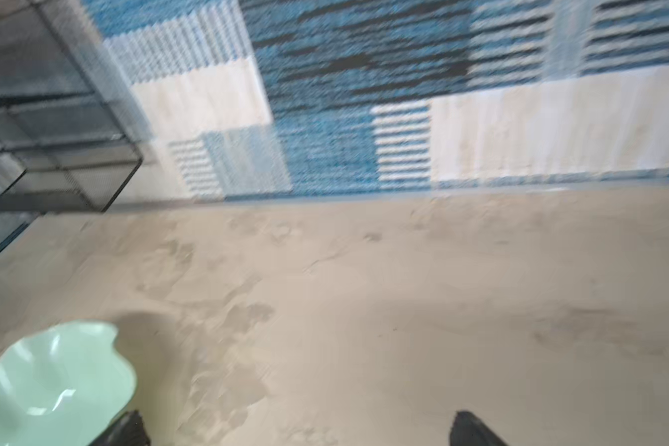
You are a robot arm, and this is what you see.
### The fruit bowl @ (25,416), relative to the gripper: left side or right side?
left

### find the forward offset of the fruit bowl @ (25,416) from the fingertips along the gripper's pointing direction
[cm] Round it.
19

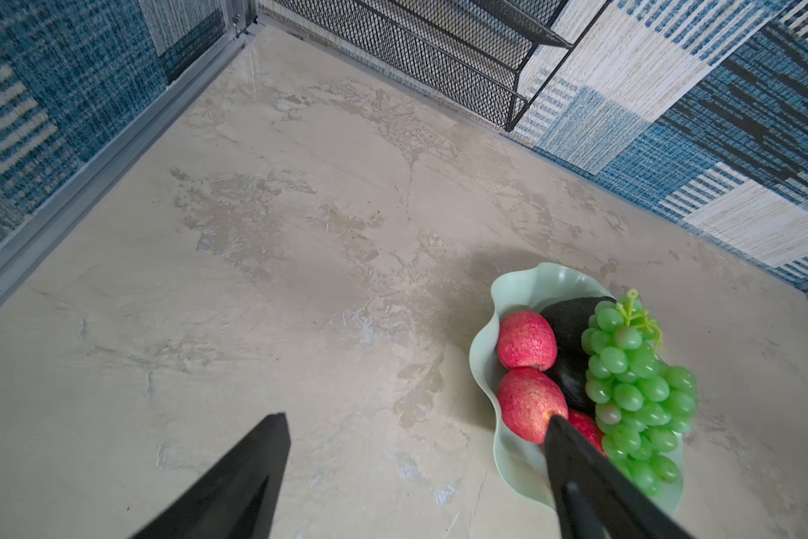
### The fruit bowl @ (531,289), relative to the gripper: left side or right side?
right

### find the forward offset of the red apple @ (531,397) from the fingertips along the gripper's pointing direction
[cm] Round it.
13

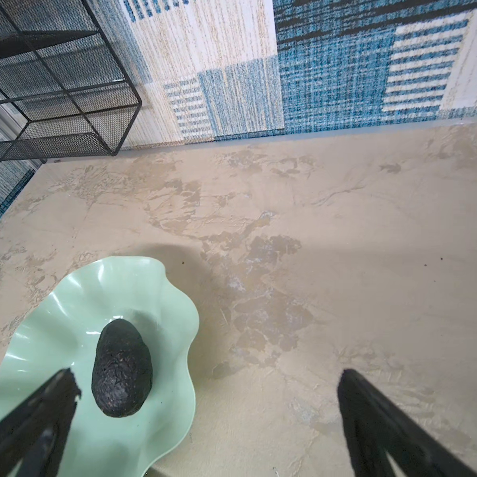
### The fruit bowl @ (120,287), relative to the gripper: left side or right side?
left

### find the forward offset of the fruit bowl @ (120,287) from the fingertips along the gripper's pointing direction
[cm] Round it.
20

